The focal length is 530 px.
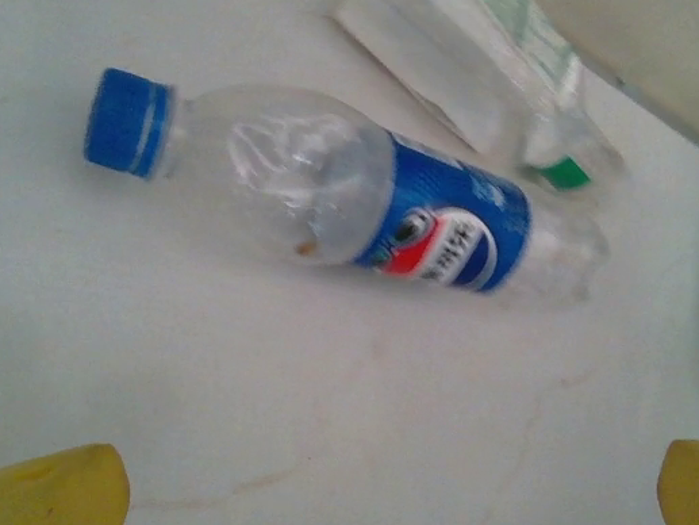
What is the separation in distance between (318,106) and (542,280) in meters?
0.144

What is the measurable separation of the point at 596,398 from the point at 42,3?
360mm

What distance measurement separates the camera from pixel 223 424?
20.8 cm

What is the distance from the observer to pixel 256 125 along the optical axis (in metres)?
0.176

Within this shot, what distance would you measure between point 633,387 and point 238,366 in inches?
11.67

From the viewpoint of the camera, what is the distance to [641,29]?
0.385m

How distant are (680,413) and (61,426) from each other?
1.398ft

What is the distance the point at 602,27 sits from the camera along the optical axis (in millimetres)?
389

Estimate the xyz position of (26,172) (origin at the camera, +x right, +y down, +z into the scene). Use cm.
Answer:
(-10.7, -3.0, 18.2)

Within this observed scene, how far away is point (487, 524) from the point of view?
0.276 metres

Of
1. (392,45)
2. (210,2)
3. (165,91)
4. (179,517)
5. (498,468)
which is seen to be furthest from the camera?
(498,468)

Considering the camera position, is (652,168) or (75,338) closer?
(75,338)

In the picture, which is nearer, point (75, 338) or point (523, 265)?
point (75, 338)

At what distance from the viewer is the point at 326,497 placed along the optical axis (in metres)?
0.227

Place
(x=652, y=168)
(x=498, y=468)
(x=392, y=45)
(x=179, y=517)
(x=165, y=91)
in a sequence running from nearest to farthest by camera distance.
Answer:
1. (x=165, y=91)
2. (x=179, y=517)
3. (x=392, y=45)
4. (x=498, y=468)
5. (x=652, y=168)

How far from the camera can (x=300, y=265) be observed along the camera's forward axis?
23.5cm

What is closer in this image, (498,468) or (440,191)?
(440,191)

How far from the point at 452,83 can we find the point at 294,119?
0.120 metres

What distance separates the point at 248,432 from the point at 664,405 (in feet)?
1.102

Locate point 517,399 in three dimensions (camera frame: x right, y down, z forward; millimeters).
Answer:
(97, 79, 300)

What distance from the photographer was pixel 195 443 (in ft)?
0.659

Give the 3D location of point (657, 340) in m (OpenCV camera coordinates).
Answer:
(0.238, 0.060, 0.394)

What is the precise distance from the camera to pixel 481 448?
0.920 ft
